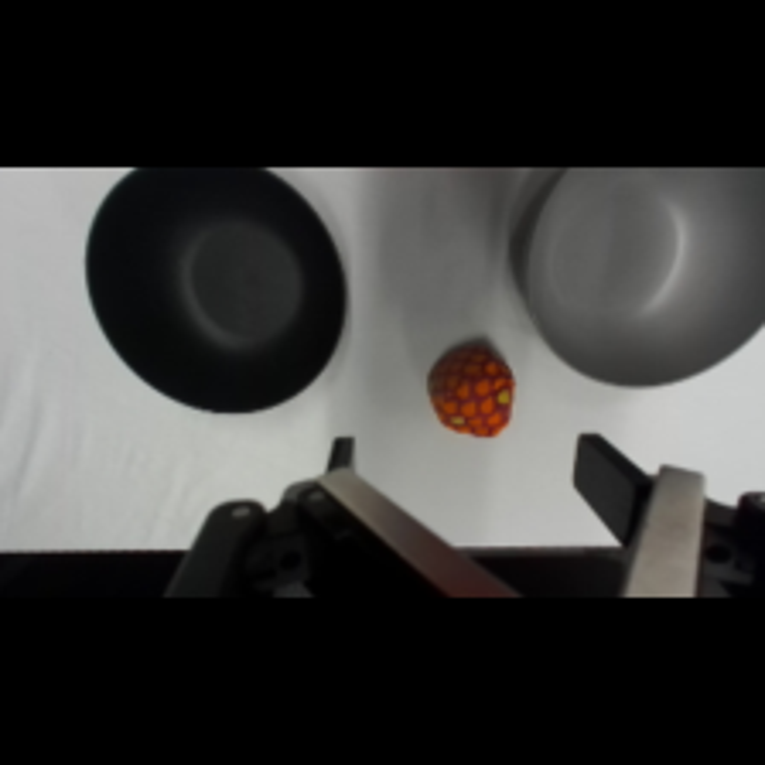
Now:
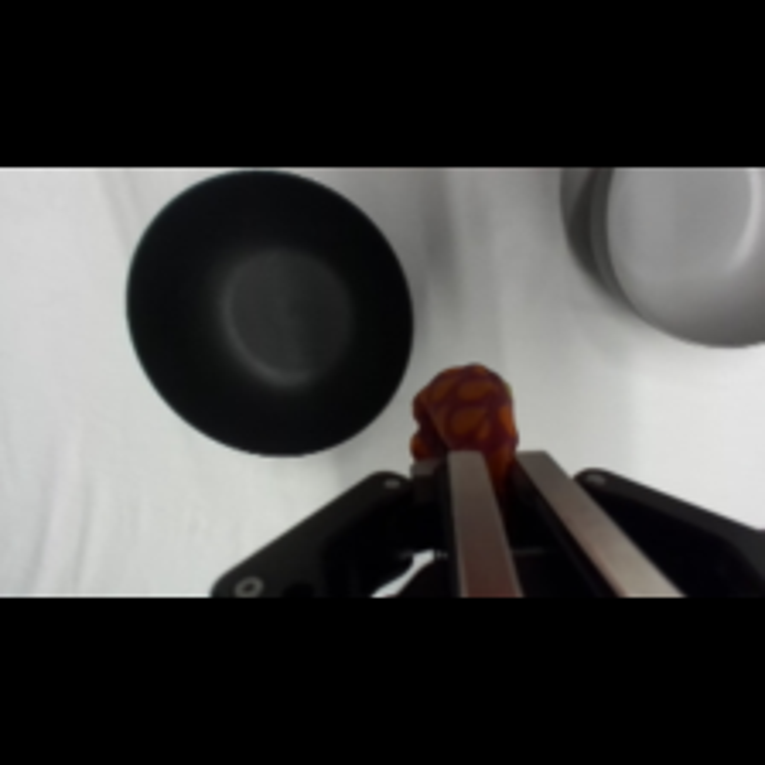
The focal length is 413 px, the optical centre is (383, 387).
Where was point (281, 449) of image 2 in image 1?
[213, 404]
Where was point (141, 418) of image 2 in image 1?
[95, 354]
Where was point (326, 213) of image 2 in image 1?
[281, 202]
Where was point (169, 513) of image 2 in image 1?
[110, 444]
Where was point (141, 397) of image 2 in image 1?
[97, 336]
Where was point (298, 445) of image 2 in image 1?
[229, 403]
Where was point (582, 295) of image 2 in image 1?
[506, 314]
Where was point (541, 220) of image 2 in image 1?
[480, 240]
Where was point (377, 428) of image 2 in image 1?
[309, 399]
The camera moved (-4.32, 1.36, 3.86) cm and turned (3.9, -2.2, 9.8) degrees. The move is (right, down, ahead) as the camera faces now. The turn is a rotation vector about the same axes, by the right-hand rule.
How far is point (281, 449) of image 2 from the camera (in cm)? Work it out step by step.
In image 1: (213, 404)
Lens distortion: small
With the camera's turn undone = (213, 404) rotated by (-3.9, 2.2, -9.8) degrees = (238, 459)
Shift in x = 238 - 281 = -43 px
Pixels from centre = 238 - 383 = -145 px
Depth = (focal length * move right - pixels from centre * move ahead) / shift = (413 * (-4.32) - (-145) * 3.86) / (-43) = (-1784.16 - (-559.7)) / (-43) = -1224.46 / (-43) = 28.5 cm
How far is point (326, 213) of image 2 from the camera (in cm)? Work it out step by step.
In image 1: (281, 202)
Lens distortion: small
With the camera's turn undone = (281, 202) rotated by (-3.9, 2.2, -9.8) degrees = (274, 254)
Shift in x = 274 - 326 = -52 px
Pixels from centre = 274 - 383 = -109 px
Depth = (focal length * move right - pixels from centre * move ahead) / shift = (413 * (-4.32) - (-109) * 3.86) / (-52) = (-1784.16 - (-420.74)) / (-52) = -1363.42 / (-52) = 26.2 cm
